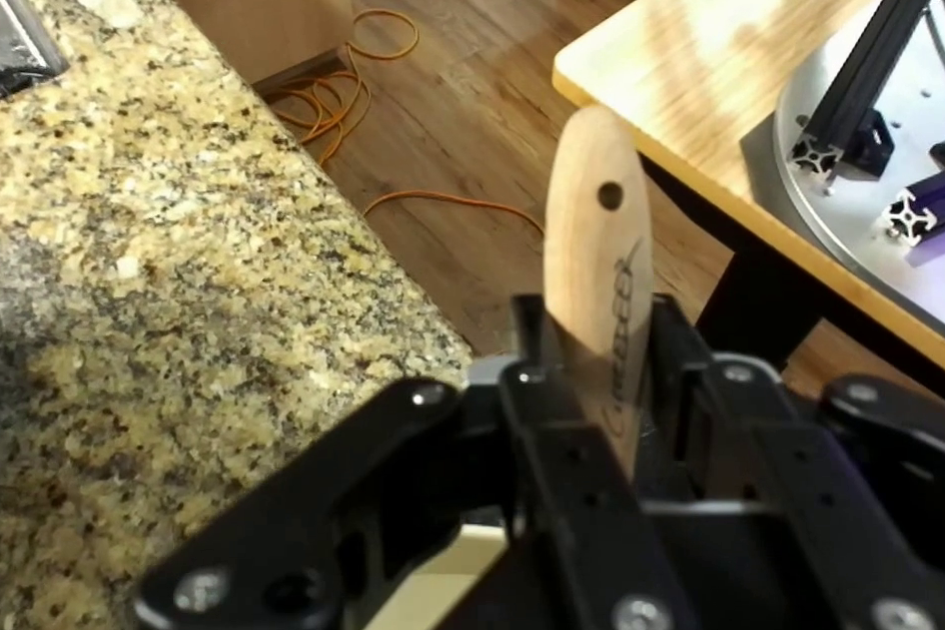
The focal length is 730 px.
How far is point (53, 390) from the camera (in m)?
0.386
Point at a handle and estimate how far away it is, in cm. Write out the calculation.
Location: (597, 277)
Edge pixels: (544, 290), (652, 290)
Size in the image = 652 - 544 = 108 px
Physical size ~ 2.2 cm
Distance from the camera = focal length * physical size / size in the image = 730 * 2.2 / 108 = 14.9 cm
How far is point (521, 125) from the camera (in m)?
1.695
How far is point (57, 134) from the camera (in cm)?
48.6
